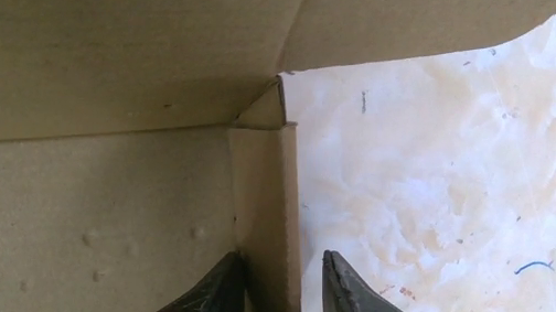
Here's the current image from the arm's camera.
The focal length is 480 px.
Is the arm lined up on the box @ (63, 135), give or take 3.4 cm?
No.

How far in front of the end effector tip, along its axis, is the box @ (63, 135)?
Around 1.4 cm.

